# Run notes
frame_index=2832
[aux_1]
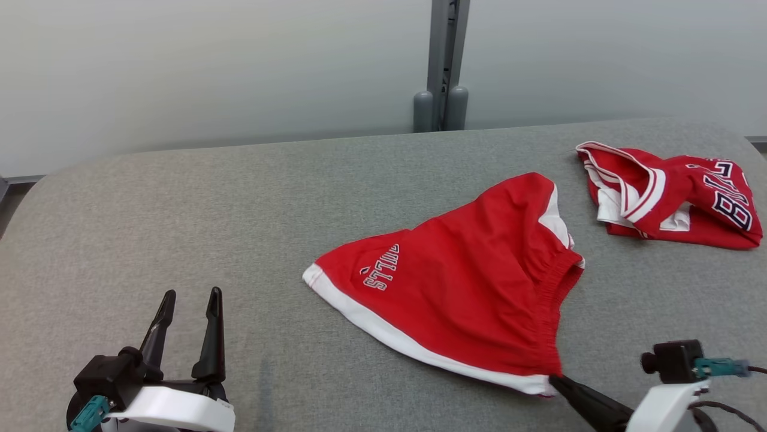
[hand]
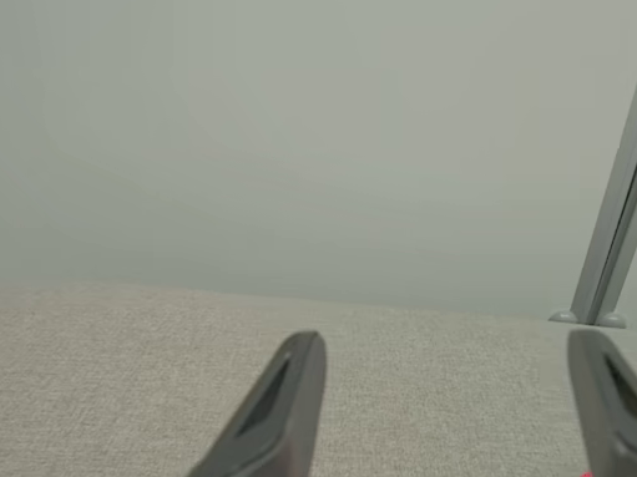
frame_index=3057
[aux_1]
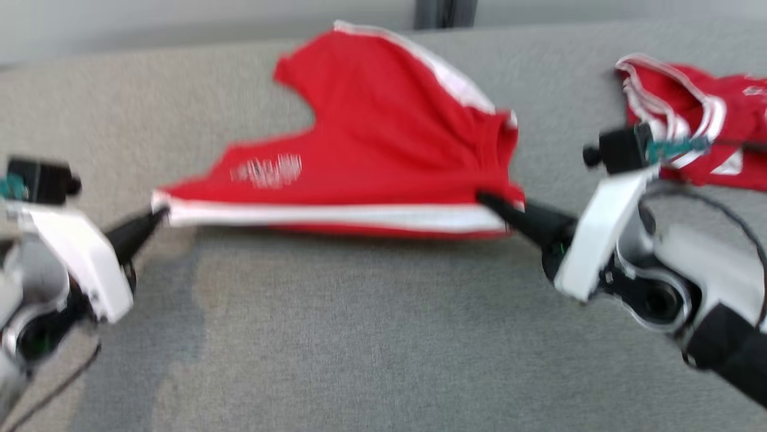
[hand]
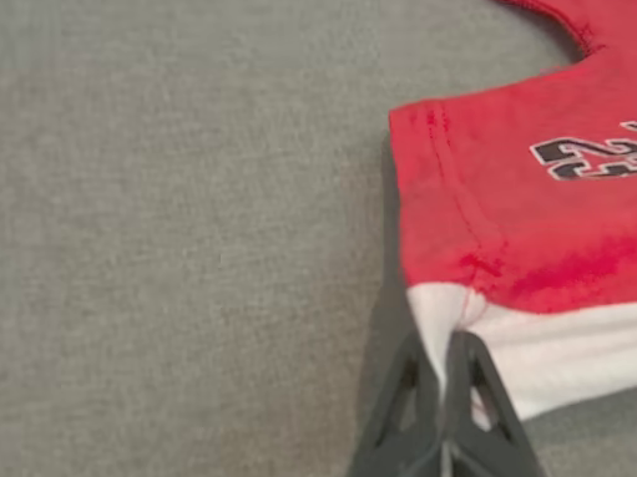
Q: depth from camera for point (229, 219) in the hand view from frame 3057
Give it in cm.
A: 21.2 centimetres
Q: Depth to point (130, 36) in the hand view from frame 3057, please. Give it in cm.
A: 25.3 centimetres
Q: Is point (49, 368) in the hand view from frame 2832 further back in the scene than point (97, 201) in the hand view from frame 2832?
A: no
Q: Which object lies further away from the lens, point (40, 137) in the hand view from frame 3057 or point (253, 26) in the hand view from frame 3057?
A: point (253, 26) in the hand view from frame 3057
